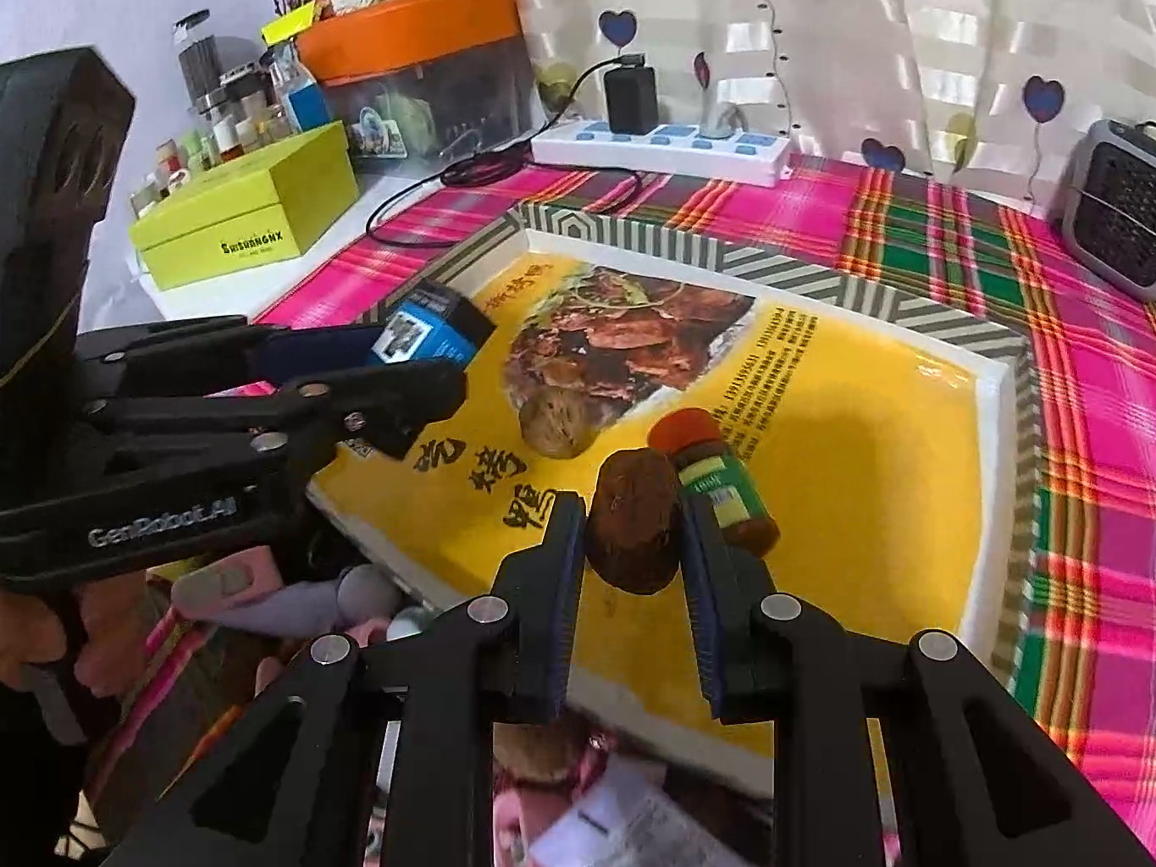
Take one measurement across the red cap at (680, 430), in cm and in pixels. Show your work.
Physical size ≈ 2.6 cm
Edges: (647, 441), (715, 420)
Size in the image = sqrt((715 - 647)^2 + (441 - 420)^2) = 71 px
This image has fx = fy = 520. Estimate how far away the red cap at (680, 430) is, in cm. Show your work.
Distance = focal length * physical size / size in the image = 520 * 2.6 / 71 = 19.0 cm
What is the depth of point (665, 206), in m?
0.401
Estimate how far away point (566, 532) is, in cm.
10.3
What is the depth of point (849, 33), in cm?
35.5
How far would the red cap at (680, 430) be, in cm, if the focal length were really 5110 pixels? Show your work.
Distance = focal length * physical size / size in the image = 5110 * 2.6 / 71 = 187.1 cm
